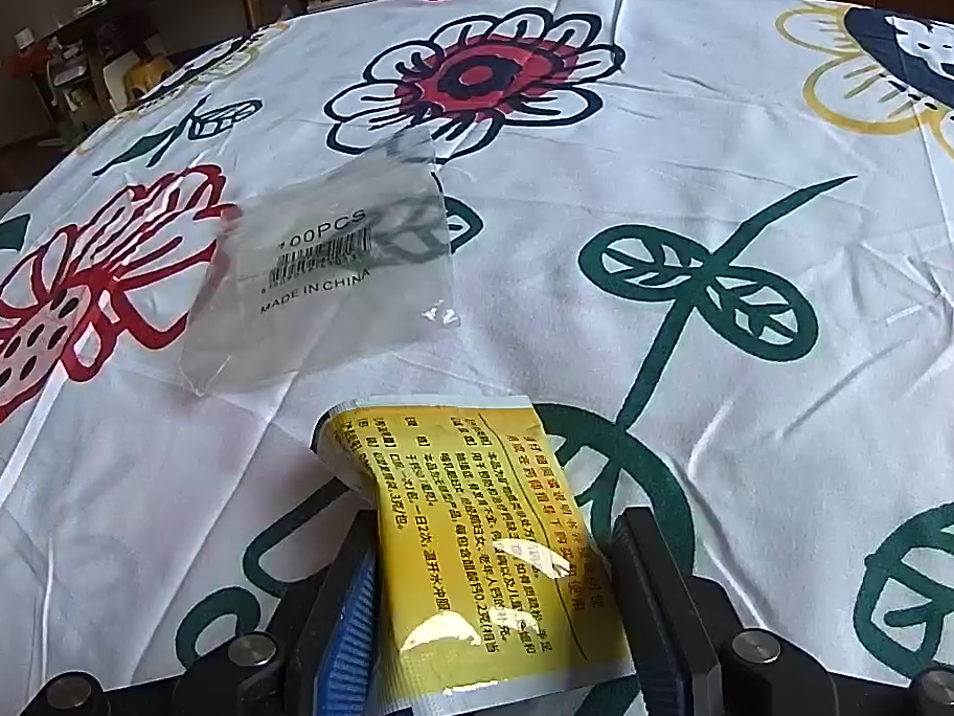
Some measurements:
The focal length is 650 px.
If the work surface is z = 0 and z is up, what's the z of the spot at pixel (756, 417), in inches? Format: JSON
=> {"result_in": 0.0}
